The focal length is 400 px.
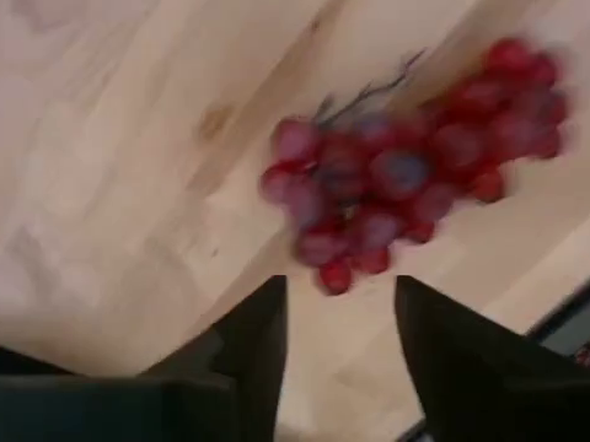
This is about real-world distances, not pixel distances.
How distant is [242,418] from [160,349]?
0.170 m

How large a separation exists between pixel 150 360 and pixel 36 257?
81 millimetres

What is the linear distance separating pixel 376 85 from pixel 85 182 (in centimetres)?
12.6

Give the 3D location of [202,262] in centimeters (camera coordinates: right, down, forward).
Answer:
(-4.5, 2.0, 19.2)

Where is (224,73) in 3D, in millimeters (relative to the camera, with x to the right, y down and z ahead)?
(-27, -56, 152)

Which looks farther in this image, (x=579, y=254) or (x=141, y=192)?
(x=579, y=254)

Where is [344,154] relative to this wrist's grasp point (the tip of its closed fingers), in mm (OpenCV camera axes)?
(6, -44, 31)

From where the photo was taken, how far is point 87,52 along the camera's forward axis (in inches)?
5.56

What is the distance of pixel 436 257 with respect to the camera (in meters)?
0.216

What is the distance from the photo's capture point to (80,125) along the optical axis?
0.153 meters

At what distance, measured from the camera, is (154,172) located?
16.7 cm

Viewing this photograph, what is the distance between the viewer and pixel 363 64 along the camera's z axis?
159 millimetres

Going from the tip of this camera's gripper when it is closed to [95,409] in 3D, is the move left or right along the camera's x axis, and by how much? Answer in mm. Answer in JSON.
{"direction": "left", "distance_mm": 30}

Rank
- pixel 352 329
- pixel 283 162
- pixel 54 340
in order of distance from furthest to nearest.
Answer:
1. pixel 352 329
2. pixel 54 340
3. pixel 283 162

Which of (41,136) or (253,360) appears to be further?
(41,136)

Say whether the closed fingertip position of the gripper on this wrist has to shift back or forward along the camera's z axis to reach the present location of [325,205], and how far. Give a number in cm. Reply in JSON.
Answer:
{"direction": "forward", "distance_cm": 3.7}

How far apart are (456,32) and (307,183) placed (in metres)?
0.088

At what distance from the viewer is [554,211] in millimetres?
214

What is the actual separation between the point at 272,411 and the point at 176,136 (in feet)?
0.378

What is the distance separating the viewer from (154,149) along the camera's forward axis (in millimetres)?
162

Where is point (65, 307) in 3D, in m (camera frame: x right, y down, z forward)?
(-0.110, 0.042, 0.191)

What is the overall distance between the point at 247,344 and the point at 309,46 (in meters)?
0.124

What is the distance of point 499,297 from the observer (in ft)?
0.790

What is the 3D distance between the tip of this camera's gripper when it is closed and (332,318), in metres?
0.121

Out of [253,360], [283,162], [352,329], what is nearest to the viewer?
[253,360]

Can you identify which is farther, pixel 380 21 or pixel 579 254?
pixel 579 254

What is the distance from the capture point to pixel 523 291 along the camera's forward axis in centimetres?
24.1
